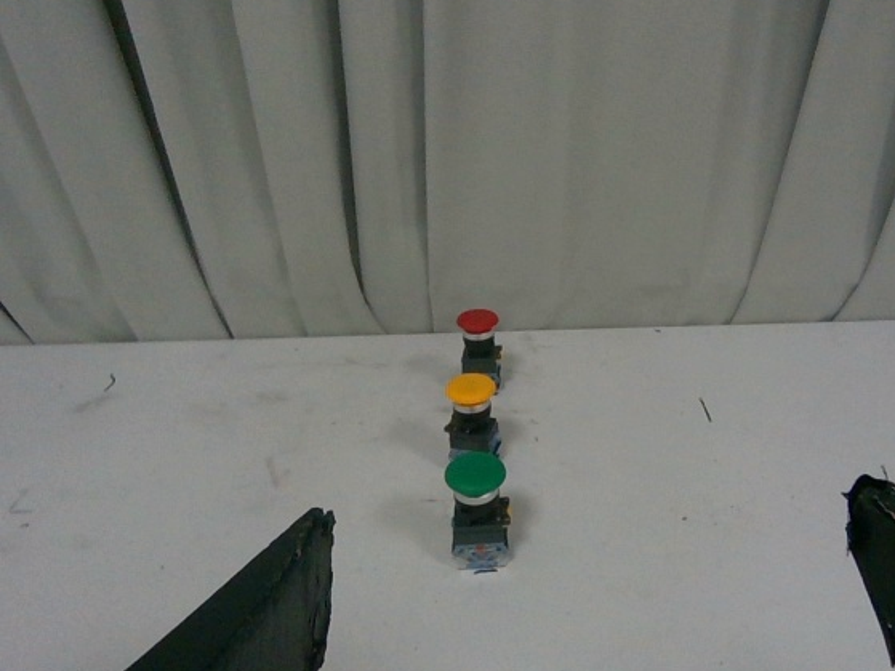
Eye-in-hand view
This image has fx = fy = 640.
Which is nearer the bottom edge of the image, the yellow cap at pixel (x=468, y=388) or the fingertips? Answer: The fingertips are closer to the bottom edge than the yellow cap at pixel (x=468, y=388).
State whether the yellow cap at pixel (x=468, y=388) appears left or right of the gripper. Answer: Confirmed: left.
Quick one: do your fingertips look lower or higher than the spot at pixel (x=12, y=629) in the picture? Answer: The fingertips are higher in the picture.
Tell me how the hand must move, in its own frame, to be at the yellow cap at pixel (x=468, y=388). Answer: It's 4.3 cm left, 18.7 cm down and 33.7 cm forward in the gripper's frame.
